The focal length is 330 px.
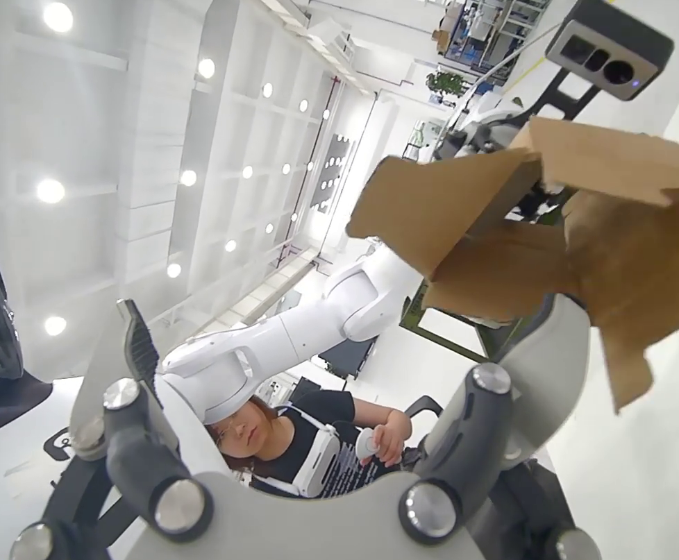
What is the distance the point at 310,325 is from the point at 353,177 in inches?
222.91

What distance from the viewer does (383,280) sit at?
516 millimetres

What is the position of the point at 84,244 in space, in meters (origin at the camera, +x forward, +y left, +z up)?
(3.651, 2.981, 0.417)

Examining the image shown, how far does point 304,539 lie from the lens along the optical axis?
2.10 inches

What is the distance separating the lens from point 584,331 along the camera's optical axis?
0.079 metres

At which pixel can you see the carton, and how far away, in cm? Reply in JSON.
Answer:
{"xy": [638, 239], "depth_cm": 14.4}

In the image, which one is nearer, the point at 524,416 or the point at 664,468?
the point at 524,416

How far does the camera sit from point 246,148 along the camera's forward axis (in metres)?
4.797

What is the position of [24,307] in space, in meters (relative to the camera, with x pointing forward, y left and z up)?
(3.261, 3.381, -0.299)

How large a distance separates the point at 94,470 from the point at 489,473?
0.274 feet

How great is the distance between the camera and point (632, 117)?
130.6cm

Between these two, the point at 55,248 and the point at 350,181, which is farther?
the point at 350,181

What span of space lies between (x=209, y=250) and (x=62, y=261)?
1974 millimetres

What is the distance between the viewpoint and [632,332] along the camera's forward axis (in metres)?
0.128

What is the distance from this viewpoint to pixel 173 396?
0.386m

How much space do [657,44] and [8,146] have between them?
4.224 metres

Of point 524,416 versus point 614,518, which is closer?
point 524,416

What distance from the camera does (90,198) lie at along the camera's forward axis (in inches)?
139.43
